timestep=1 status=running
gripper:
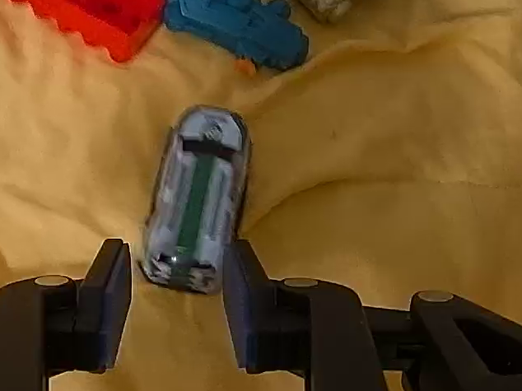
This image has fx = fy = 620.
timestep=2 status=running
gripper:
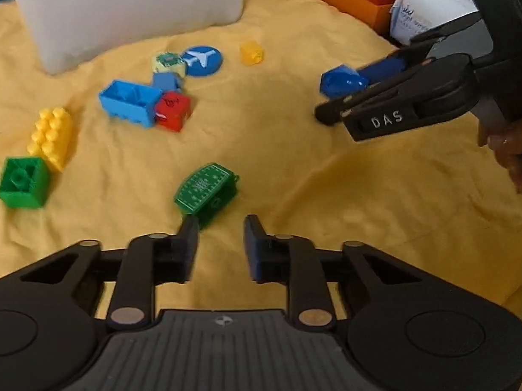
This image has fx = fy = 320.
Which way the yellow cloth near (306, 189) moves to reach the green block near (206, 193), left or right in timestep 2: left.
